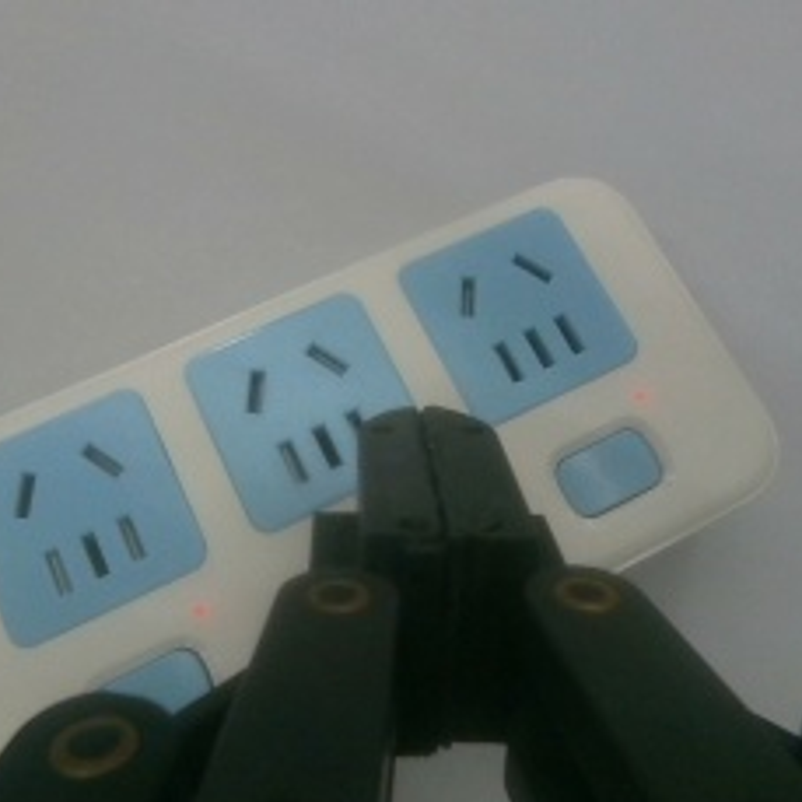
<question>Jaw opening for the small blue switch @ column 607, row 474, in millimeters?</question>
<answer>11</answer>
